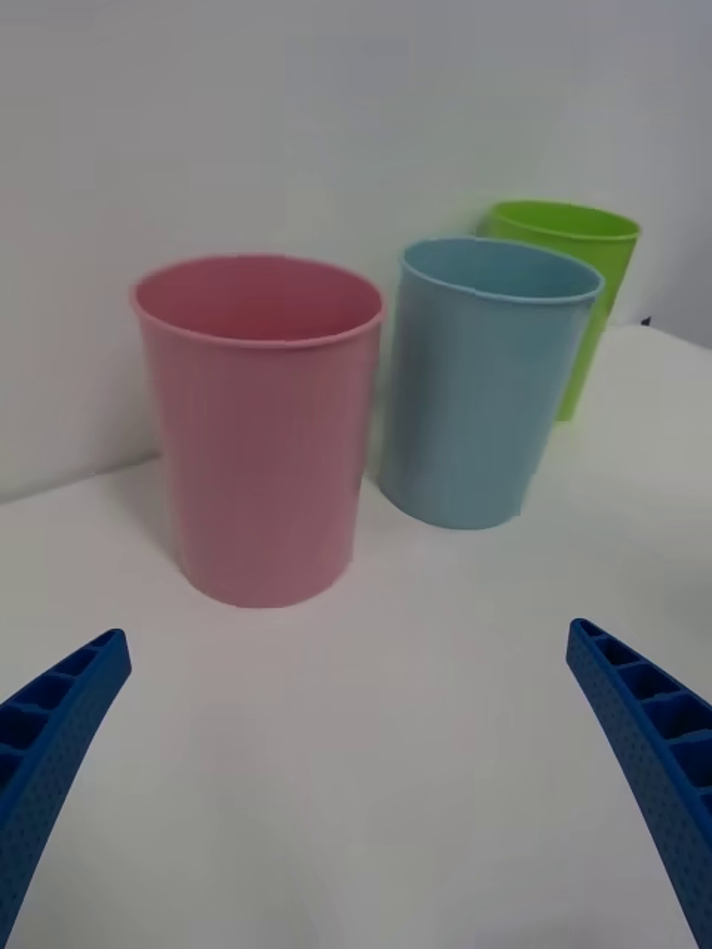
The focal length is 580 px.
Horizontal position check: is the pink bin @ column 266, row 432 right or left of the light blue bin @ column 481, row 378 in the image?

Left

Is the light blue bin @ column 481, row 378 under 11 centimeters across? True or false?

False

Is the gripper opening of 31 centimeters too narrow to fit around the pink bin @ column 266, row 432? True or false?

False

